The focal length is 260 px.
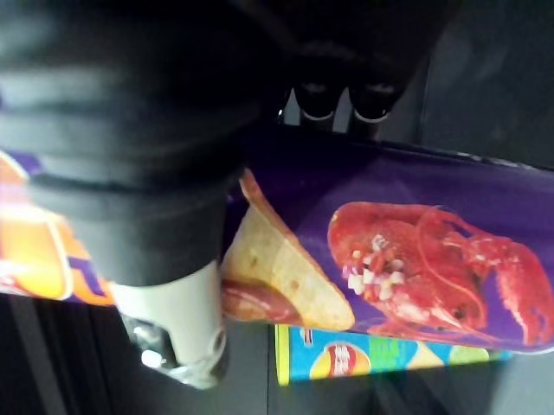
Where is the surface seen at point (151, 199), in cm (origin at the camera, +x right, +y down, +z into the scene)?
(-2.2, -0.3, 4.9)

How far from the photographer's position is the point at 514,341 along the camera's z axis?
0.298 feet

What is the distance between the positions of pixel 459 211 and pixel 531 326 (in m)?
0.049

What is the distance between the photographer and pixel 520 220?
8.5 cm

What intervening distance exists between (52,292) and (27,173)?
43 millimetres

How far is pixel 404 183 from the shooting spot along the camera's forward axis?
8.5 cm

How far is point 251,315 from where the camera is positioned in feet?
0.297

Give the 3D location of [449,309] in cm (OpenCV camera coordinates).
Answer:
(6.0, 3.1, 8.7)

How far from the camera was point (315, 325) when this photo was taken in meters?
0.092

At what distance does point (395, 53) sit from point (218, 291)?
83mm

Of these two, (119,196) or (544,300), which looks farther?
(544,300)

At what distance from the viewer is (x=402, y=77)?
3.32 inches

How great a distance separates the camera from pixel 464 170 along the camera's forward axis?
8.8cm

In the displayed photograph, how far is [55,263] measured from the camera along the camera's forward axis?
8.5 centimetres

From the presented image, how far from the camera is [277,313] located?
9.0 centimetres

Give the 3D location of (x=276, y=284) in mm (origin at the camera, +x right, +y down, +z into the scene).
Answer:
(2, 23, 87)

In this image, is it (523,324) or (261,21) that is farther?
(523,324)

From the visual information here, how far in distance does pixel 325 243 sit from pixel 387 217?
0.071ft

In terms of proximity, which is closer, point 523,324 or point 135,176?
point 135,176

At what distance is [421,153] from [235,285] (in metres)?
0.078
